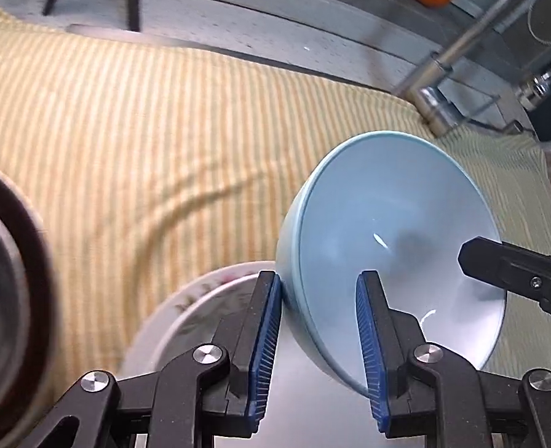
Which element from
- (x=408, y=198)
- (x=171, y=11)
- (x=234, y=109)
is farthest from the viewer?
(x=171, y=11)

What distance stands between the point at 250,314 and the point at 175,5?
409mm

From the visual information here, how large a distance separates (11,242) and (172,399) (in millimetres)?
125

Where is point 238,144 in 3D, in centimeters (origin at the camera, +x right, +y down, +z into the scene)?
(-3.1, -6.3, 29.9)

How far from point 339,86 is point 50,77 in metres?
0.29

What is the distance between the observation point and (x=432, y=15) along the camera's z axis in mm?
483

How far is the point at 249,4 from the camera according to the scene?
0.42 m

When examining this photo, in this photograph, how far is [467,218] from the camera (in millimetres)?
163

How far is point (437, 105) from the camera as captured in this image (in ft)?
1.31

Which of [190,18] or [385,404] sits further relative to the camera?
[190,18]

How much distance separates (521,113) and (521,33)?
0.583ft

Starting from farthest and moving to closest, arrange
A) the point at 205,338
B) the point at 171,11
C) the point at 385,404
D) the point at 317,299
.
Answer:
the point at 171,11, the point at 205,338, the point at 317,299, the point at 385,404

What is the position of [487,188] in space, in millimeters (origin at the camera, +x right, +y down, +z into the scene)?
(274, -41, 433)

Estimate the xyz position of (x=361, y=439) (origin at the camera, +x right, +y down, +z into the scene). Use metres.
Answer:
(0.054, 0.151, 0.227)

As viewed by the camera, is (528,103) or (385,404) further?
(528,103)

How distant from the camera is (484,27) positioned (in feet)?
1.05

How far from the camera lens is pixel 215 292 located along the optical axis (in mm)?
188

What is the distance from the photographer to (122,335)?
206 millimetres

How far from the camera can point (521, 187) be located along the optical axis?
0.47 metres

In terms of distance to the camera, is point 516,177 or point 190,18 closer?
point 190,18

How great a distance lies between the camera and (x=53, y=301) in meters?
0.14

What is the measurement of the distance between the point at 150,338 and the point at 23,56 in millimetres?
247

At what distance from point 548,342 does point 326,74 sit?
17.83 inches
